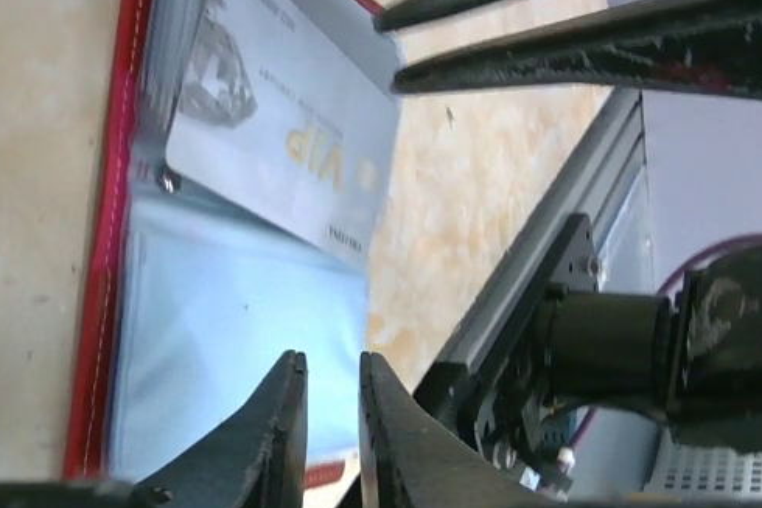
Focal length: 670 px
**Looking down the gripper's axis, how far ahead of the tips is the white credit card near (x=285, y=118), in centimeters? Number only.**
5.9

**Which way is the white credit card near (x=285, y=118), left or right of the gripper jaws?**
left

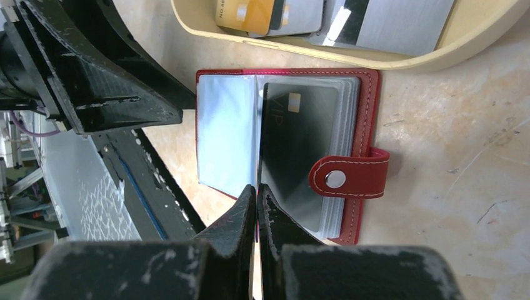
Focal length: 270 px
**Looking down the gripper's axis, how far ahead of the tips is the grey VIP card near (x=302, y=12), in centimeters? Number only.**
7.5

**Which way is the grey VIP card near (x=302, y=12), left or right of the gripper jaws?**
right

